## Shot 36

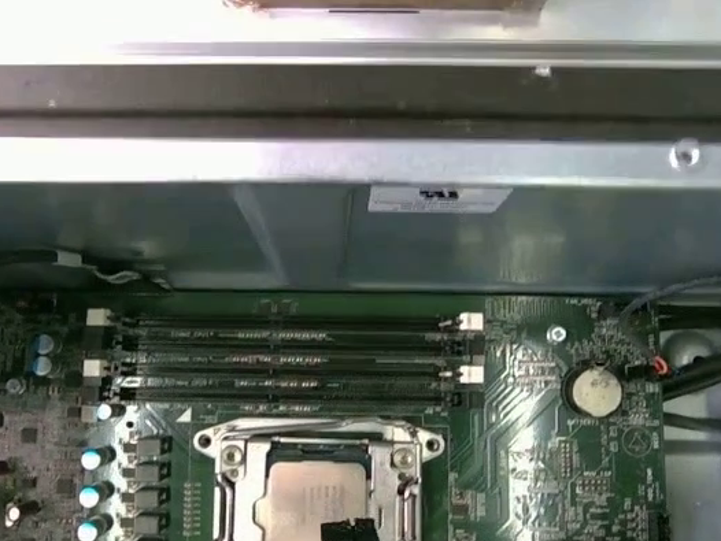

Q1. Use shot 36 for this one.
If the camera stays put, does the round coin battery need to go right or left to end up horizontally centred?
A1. left

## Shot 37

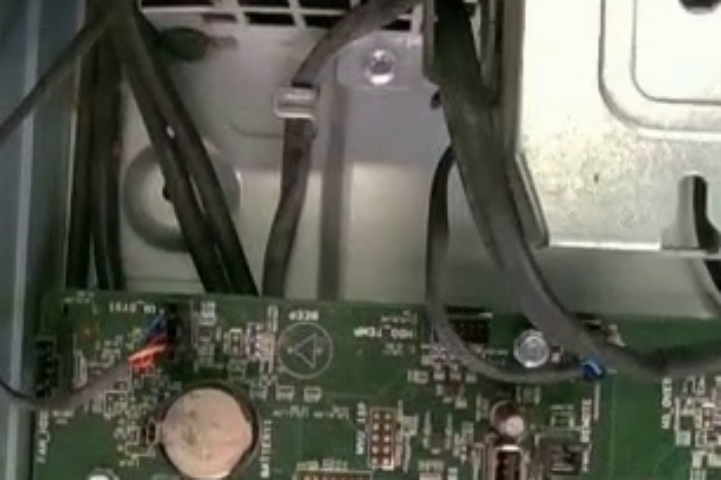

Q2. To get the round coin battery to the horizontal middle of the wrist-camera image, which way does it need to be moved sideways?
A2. right

